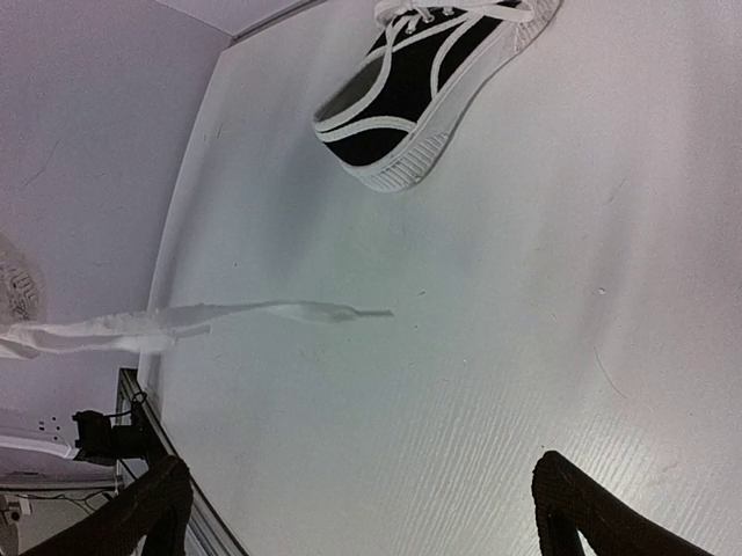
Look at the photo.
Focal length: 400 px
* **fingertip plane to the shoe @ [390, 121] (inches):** 8.2
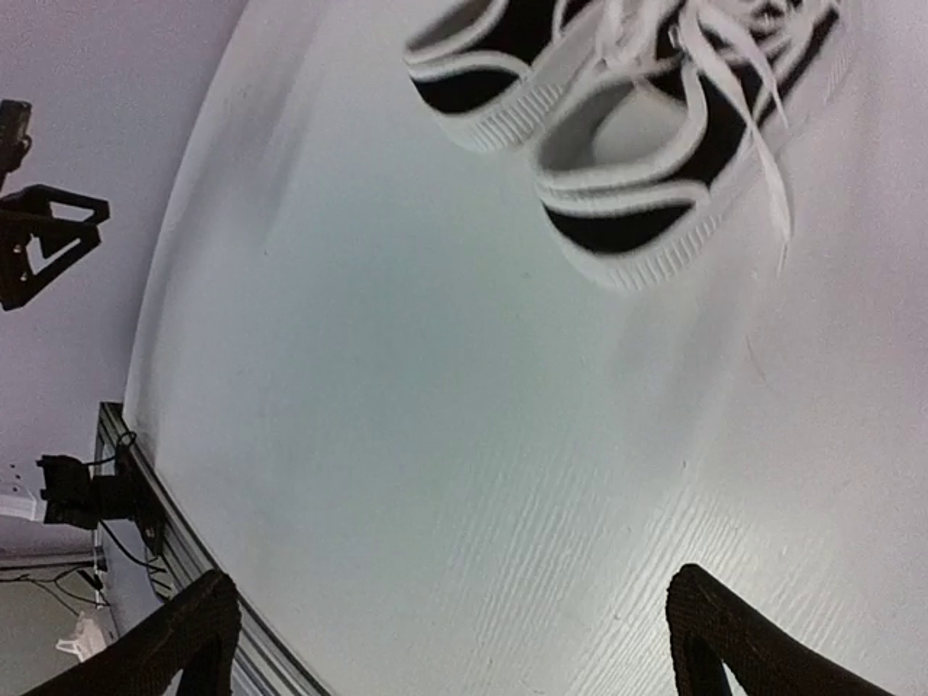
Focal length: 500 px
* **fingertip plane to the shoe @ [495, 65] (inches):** 8.6
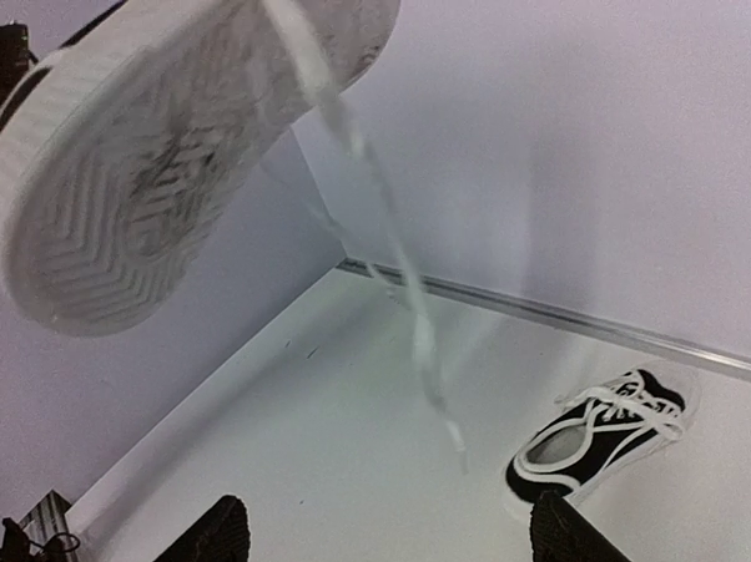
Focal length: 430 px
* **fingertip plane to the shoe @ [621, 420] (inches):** 7.8
